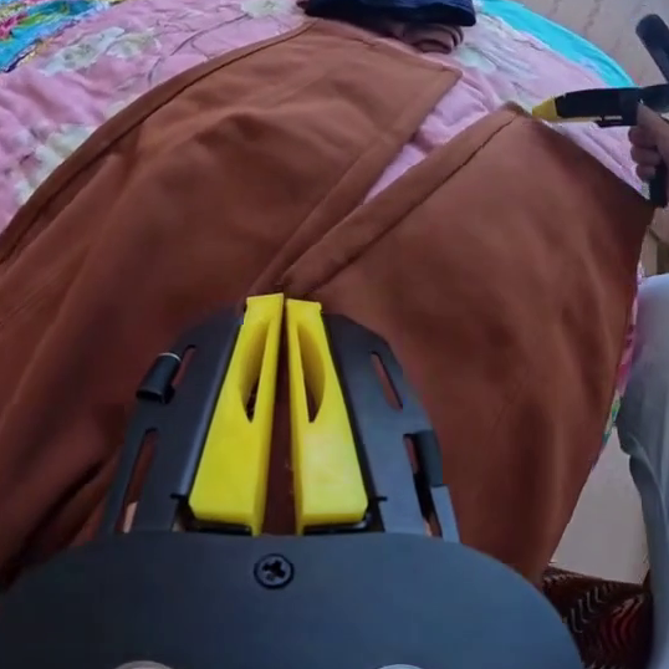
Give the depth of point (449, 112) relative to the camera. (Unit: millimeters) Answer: Roughly 311 mm
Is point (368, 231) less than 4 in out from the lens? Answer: No
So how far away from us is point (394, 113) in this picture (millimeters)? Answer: Roughly 291 mm
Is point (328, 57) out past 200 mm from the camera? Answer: Yes
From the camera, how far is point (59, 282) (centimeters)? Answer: Roughly 19.3 cm
